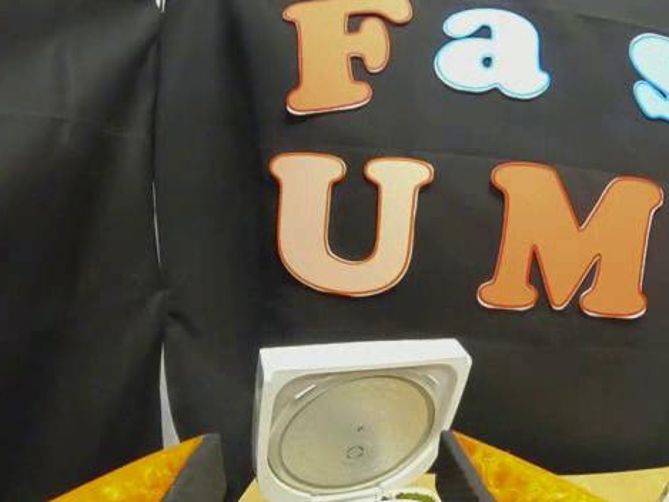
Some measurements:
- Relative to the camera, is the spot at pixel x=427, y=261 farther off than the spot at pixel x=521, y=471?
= yep
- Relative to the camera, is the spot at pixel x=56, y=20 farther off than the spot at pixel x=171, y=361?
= nope
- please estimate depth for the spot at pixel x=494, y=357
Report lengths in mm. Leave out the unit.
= 805
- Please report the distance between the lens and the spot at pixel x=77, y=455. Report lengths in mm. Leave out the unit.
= 688
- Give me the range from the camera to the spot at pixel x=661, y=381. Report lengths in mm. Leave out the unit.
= 721
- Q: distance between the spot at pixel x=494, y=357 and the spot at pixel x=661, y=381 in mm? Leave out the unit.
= 380
